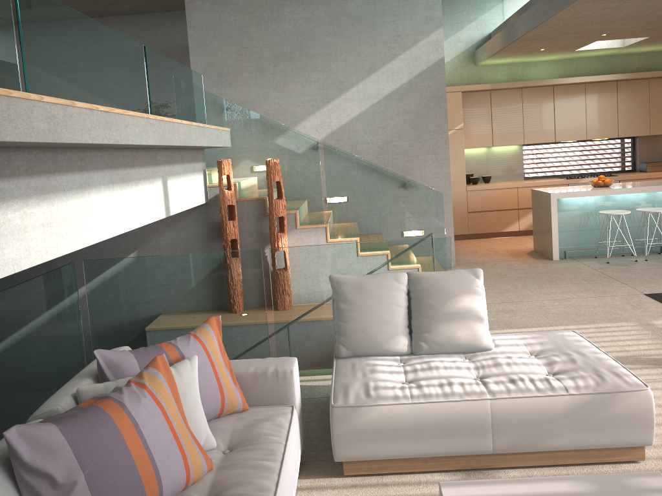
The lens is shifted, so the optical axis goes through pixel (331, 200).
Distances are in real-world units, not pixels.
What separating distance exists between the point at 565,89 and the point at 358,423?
27.2ft

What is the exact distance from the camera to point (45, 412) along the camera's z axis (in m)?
2.15

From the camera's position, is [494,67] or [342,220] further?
[494,67]

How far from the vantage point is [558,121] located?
9.63 m

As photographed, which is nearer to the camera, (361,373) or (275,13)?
(361,373)

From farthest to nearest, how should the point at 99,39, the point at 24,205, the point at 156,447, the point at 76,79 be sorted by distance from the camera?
the point at 99,39 > the point at 76,79 > the point at 24,205 > the point at 156,447

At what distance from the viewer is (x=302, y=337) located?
4.22 m

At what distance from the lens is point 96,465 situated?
1858mm

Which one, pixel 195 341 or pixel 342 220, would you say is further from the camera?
pixel 342 220

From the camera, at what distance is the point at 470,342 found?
340cm

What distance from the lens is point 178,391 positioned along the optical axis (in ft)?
8.02

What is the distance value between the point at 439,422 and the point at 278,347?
1.70 m

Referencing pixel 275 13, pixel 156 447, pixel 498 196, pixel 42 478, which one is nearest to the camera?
pixel 42 478

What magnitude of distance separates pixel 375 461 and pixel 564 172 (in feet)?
28.1

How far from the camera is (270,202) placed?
6.01m

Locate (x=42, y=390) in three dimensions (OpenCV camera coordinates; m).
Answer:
(-1.85, 1.22, 3.66)

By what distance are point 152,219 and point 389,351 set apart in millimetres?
2134

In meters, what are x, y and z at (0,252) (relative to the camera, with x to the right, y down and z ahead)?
(-1.45, 0.23, 2.51)

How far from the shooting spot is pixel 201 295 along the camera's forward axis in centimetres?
422

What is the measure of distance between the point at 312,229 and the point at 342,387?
3.27 meters

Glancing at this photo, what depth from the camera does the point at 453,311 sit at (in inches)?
135

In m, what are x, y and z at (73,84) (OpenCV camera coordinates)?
(-1.40, -0.63, 3.11)

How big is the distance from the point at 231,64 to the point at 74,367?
4.54 meters
